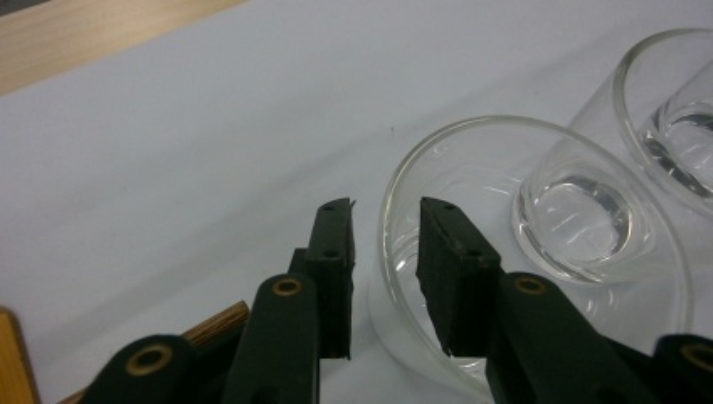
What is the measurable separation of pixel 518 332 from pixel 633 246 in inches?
5.82

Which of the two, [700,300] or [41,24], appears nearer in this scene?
[700,300]

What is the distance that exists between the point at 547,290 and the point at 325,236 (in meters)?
0.047

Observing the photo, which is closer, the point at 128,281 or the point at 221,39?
the point at 128,281

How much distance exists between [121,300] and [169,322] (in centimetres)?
2.4

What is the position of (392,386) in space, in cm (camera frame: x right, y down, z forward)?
(1.5, 7.5, 14.8)

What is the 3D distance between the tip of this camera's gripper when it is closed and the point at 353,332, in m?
0.065

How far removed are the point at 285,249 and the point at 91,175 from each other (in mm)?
106

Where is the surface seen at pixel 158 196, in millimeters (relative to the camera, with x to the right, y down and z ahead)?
(-96, -3, 178)

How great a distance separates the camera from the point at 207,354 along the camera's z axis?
0.064m

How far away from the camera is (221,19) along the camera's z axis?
0.228 meters

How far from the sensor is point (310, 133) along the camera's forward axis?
0.196 meters

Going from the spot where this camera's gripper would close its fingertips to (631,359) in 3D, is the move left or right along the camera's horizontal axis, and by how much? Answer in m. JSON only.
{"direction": "right", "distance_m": 0.038}

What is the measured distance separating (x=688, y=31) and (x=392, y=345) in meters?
0.154

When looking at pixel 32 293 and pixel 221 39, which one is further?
pixel 221 39

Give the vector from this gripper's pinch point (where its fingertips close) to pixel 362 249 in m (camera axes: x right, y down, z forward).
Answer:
(-0.006, 0.015, 0.058)

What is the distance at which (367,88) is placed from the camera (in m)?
0.211

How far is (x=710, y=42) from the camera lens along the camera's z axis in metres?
0.121

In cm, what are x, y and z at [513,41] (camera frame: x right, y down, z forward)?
(10.1, -10.4, 23.2)

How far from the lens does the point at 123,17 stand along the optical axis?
9.95 inches

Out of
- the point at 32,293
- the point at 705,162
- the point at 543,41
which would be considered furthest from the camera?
the point at 543,41

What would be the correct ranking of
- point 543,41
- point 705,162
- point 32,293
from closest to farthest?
point 32,293
point 705,162
point 543,41

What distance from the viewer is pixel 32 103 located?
0.646ft

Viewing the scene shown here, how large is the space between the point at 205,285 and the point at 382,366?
0.084m

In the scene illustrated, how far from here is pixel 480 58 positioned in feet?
0.736

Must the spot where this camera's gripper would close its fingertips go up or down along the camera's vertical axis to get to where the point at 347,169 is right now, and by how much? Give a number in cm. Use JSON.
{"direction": "up", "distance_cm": 2.5}

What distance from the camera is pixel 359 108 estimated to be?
204mm
